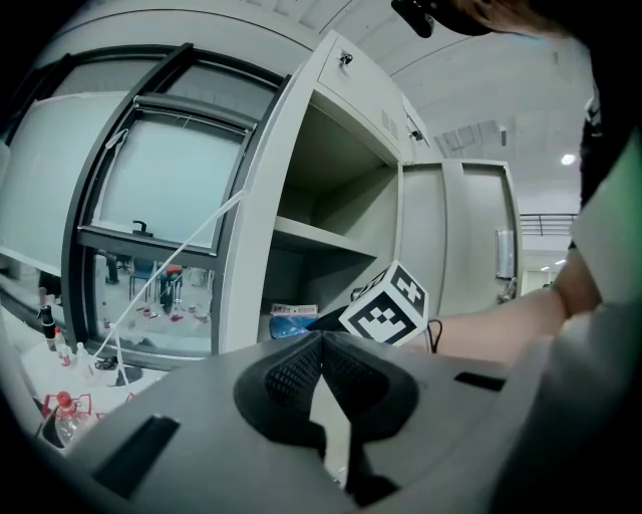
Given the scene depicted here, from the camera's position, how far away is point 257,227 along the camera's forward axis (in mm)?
137

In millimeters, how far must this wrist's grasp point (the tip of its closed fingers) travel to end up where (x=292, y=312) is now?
304

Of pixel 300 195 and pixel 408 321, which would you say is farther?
pixel 300 195

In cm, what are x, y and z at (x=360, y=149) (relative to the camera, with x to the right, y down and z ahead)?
(8.9, -24.2, 29.3)

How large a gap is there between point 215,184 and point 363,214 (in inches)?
32.29

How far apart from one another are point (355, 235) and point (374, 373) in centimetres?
38.7

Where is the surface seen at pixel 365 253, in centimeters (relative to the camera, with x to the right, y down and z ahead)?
(9.6, -0.7, 32.0)

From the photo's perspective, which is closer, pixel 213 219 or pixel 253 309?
pixel 253 309

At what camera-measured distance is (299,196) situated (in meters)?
0.605

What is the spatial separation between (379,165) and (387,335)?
1.314ft

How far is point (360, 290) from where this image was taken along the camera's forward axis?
21.2cm

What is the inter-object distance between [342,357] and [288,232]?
0.177 metres

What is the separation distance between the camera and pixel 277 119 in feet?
0.460

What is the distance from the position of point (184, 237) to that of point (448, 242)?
103.2cm

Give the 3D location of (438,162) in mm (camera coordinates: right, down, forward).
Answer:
(259, -208, 251)

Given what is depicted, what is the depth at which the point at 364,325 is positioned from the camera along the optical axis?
14.3 centimetres

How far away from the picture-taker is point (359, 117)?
22.3 centimetres

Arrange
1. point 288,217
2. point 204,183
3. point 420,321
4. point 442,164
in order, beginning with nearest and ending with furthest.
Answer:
point 420,321 → point 442,164 → point 288,217 → point 204,183

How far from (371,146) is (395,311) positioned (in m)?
0.323

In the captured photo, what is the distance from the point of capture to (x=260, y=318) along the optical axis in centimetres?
34.9

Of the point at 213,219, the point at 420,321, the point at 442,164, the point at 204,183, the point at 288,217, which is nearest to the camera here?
the point at 420,321

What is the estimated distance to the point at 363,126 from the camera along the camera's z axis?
0.759ft

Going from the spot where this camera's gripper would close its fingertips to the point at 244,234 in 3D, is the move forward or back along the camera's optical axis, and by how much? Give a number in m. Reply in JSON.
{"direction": "forward", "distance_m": 0.021}

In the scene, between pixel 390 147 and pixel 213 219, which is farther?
pixel 213 219

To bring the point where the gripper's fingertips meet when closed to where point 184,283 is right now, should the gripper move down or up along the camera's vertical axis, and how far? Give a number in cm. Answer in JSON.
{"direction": "down", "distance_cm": 10.7}

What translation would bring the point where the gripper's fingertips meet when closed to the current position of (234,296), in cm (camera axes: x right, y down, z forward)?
(-8.8, -1.6, 1.6)

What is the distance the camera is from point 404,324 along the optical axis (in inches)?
4.93
